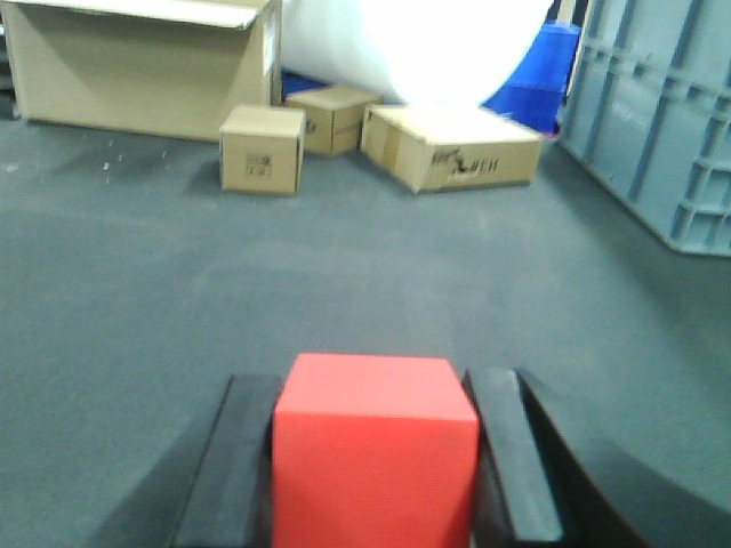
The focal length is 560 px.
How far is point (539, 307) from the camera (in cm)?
65.2
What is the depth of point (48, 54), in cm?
100.5
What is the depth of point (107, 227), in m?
0.732
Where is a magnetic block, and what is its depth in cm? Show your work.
Location: (377, 433)
Opposite edges: (273, 450), (476, 450)
Size in the image = 476 - 273 = 203 px
Actual size ≈ 3.2 cm
Distance from the camera = focal length * actual size / size in the image = 560 * 3.2 / 203 = 8.8 cm
